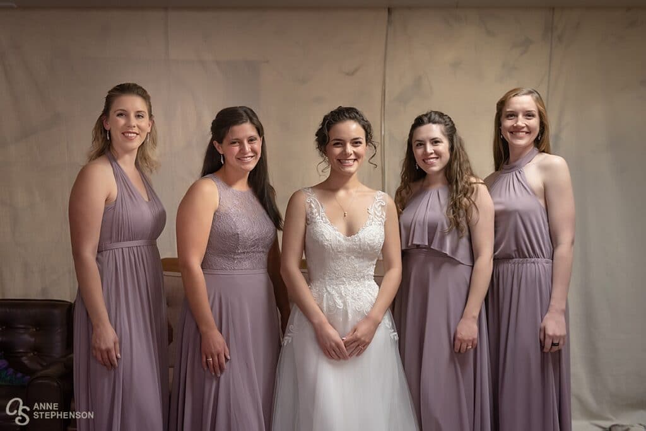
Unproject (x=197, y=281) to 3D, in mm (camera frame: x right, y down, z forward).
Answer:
(-517, 272, 2488)

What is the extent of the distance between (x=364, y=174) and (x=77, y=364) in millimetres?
2352

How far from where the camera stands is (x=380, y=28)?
13.7 feet

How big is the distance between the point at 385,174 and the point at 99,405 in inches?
98.0

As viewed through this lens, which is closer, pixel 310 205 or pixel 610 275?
pixel 310 205

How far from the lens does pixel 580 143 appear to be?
13.9ft

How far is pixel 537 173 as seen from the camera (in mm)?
2842

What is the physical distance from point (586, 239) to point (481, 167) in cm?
90

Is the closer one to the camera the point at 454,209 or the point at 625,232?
the point at 454,209

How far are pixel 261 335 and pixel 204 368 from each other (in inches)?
10.8

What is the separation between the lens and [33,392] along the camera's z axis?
3.05m

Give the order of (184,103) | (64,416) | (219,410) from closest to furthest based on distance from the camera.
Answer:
(219,410) → (64,416) → (184,103)

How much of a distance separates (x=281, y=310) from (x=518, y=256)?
1141 mm

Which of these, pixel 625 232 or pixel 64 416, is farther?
pixel 625 232

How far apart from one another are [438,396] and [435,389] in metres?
0.03

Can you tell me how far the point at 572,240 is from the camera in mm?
2783

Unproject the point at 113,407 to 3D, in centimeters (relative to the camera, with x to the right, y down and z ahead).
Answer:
(-86, 79, 247)

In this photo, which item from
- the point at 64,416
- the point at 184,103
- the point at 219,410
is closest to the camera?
the point at 219,410

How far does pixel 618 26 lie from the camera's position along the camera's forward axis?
421 cm

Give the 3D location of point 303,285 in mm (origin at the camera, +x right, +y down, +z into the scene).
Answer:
(-84, 298, 2557)

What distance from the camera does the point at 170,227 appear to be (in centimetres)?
428

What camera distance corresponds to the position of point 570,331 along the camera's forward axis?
4.30 m

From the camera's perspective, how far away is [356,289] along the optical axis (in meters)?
2.60
